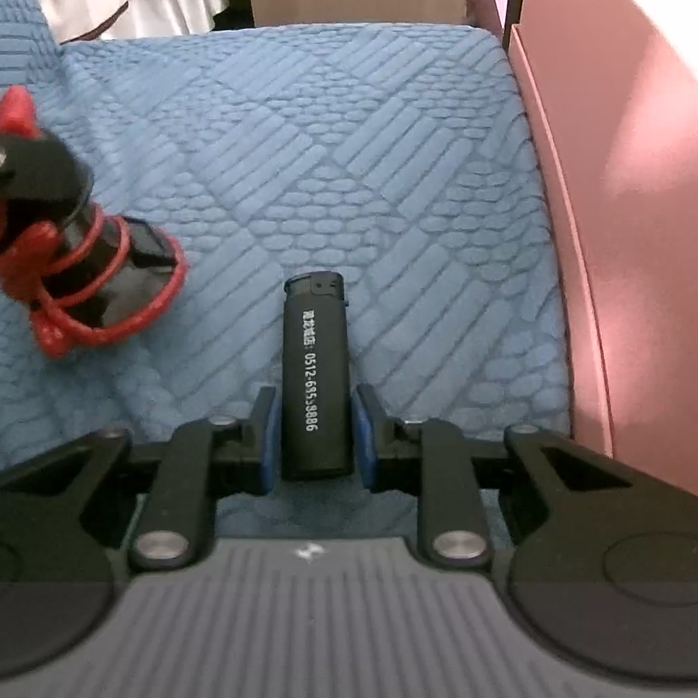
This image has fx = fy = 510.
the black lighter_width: 2.0 cm.
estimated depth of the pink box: 12.6 cm.
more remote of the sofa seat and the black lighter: The sofa seat.
